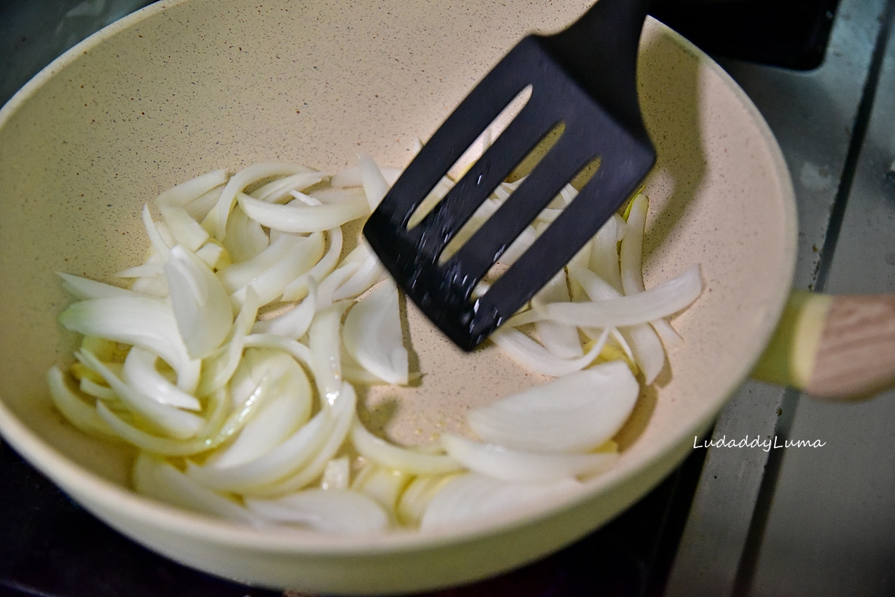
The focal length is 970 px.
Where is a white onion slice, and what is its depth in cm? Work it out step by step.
Position in the image: (524, 462)
Endpoints: (445, 449), (607, 469)
Size in the image = sqrt((607 - 445)**2 + (469 - 449)**2) = 163 px
Real size ~ 6.0 cm
Depth = focal length * real size / size in the image = 970 * 6.0 / 163 = 35.7 cm
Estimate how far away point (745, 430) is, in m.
0.435
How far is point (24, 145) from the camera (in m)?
0.409
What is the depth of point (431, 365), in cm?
43.8
